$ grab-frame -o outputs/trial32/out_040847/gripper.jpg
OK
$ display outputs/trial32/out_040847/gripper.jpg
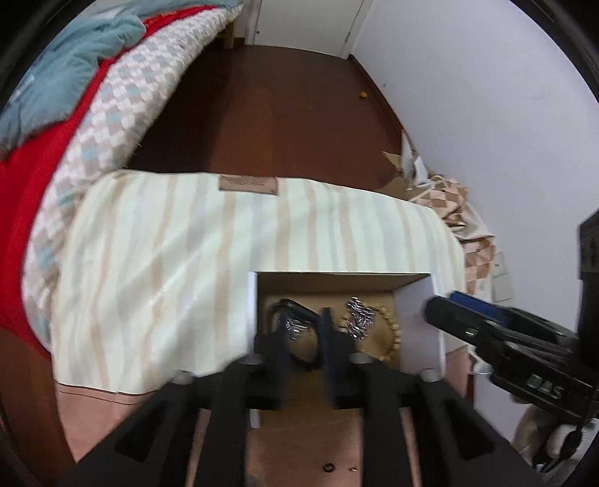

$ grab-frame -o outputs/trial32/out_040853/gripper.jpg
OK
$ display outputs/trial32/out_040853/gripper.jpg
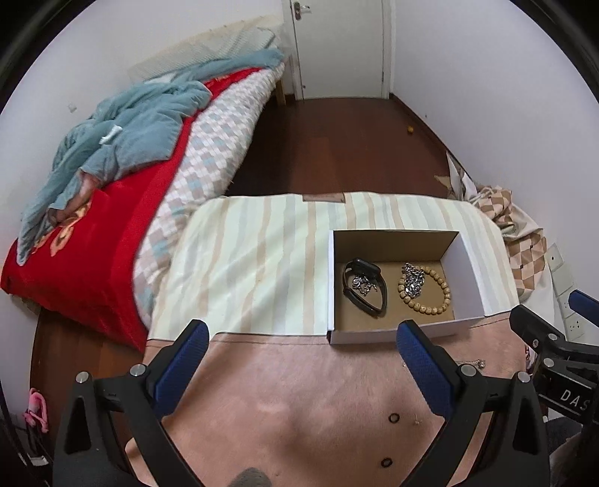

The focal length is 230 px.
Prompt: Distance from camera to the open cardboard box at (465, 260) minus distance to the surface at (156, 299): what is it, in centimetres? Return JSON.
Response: {"result_cm": -8.0}

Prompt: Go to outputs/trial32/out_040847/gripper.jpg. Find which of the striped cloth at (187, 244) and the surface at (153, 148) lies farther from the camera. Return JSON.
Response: {"result": "surface at (153, 148)"}

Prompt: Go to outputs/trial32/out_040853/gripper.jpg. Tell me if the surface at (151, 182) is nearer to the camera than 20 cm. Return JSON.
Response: {"result": false}

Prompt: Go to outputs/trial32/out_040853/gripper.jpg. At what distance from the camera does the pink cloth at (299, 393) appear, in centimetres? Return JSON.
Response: {"result_cm": 23.0}

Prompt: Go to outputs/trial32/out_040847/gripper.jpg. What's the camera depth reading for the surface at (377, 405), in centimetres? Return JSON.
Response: {"result_cm": 5.5}

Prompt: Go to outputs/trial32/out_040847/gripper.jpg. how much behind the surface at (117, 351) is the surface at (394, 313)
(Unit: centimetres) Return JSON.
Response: {"result_cm": 9.2}

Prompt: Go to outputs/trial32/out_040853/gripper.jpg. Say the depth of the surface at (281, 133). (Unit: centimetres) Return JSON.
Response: {"result_cm": 144.7}

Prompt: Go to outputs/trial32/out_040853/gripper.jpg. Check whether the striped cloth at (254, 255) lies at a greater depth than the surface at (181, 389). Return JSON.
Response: {"result": true}

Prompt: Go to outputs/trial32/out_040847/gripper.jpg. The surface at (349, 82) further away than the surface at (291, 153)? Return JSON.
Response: {"result": true}

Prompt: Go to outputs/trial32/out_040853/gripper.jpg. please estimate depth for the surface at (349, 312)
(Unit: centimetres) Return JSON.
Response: {"result_cm": 27.9}

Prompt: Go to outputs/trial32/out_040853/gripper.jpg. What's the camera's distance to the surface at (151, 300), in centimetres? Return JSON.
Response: {"result_cm": 31.3}

